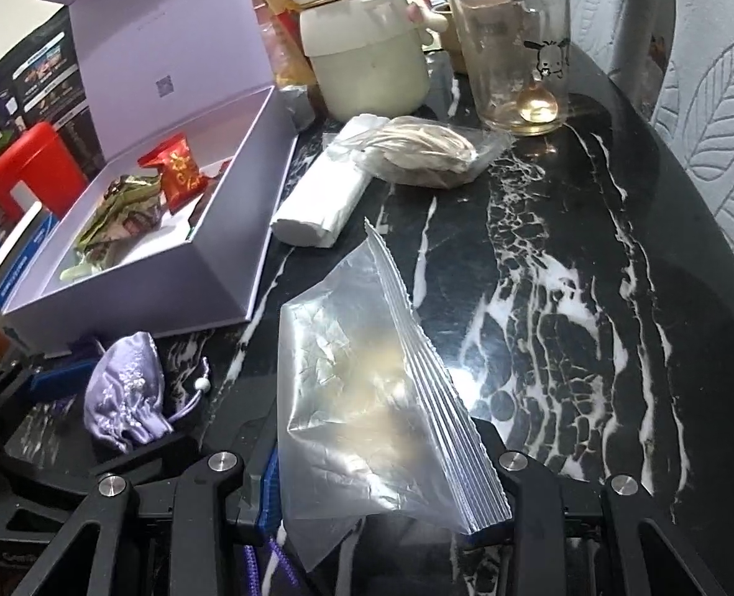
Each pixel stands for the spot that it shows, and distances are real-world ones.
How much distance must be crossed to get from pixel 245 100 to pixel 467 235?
0.821ft

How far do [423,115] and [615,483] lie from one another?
308 mm

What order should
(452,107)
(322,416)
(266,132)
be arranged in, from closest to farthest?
(322,416) → (266,132) → (452,107)

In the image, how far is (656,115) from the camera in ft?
0.78

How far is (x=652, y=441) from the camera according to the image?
0.10m

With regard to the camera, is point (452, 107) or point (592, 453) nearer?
point (592, 453)

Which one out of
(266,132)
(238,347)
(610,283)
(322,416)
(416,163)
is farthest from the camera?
(266,132)

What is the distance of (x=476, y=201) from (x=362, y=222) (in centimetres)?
6.9

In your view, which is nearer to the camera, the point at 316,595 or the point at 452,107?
the point at 316,595

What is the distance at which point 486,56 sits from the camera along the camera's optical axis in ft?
0.69

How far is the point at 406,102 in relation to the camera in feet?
0.93

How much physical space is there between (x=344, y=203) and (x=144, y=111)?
272 millimetres

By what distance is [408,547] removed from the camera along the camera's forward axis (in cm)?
11.1

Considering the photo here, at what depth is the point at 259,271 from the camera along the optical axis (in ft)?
0.72

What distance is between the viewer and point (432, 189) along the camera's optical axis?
0.23 metres

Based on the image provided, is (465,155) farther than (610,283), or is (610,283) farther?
(465,155)

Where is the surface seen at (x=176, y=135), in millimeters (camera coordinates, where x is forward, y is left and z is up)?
(311, 184, 155)

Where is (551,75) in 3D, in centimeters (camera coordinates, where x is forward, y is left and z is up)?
(19.9, -12.2, 14.5)

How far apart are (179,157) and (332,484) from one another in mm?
317

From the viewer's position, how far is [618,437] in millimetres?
111

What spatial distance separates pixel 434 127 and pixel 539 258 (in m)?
0.10

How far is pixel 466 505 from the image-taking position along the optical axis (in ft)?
0.23

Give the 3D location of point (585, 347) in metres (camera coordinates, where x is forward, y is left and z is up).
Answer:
(0.138, -0.090, -0.021)
